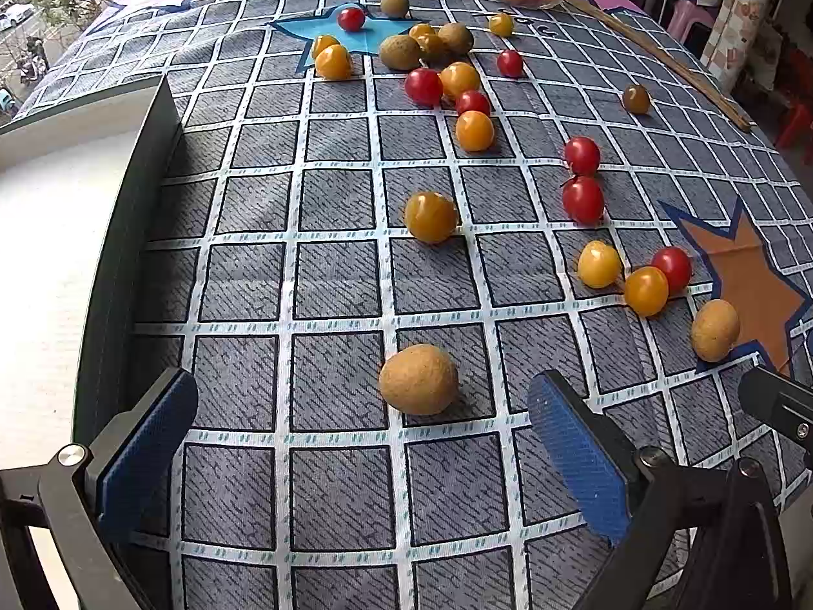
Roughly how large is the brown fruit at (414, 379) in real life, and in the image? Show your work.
Physical size ≈ 2.6 cm
Edge pixels: (378, 379), (458, 379)
Apparent size = 458 − 378 = 80 px
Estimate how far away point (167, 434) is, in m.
0.085
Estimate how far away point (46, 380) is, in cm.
12.8
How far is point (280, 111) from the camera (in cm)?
22.3
